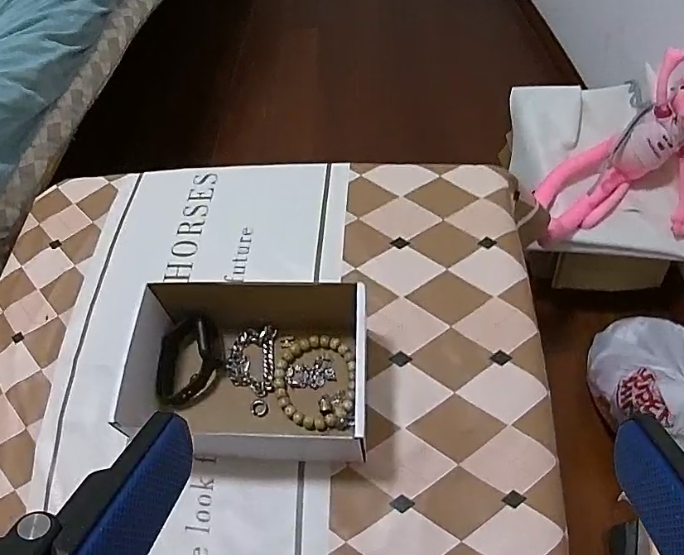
distance camera to point (322, 327): 0.43 metres.
measured depth of point (470, 320): 0.43 metres.
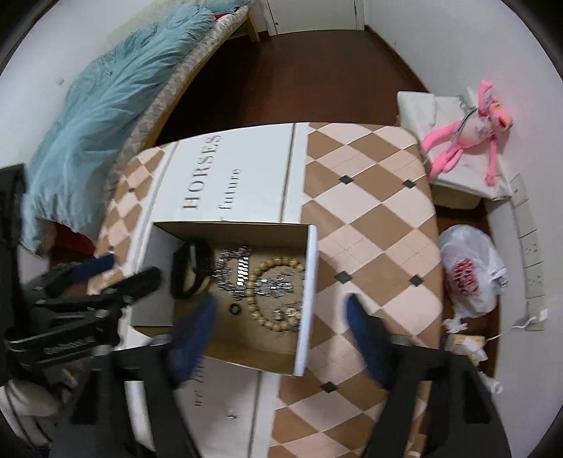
distance camera to point (428, 289): 0.19 metres.
measured depth of point (265, 115): 0.95 metres.
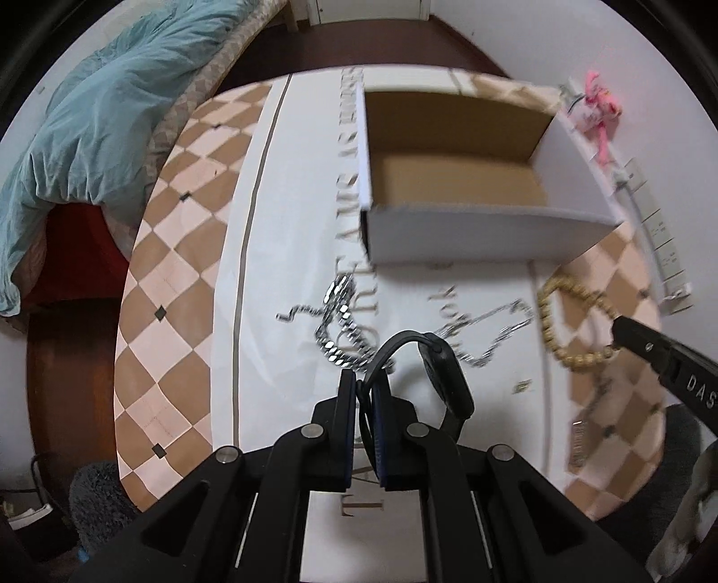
distance camera to point (440, 529): 0.04 metres.
measured depth of point (173, 362): 0.18 metres.
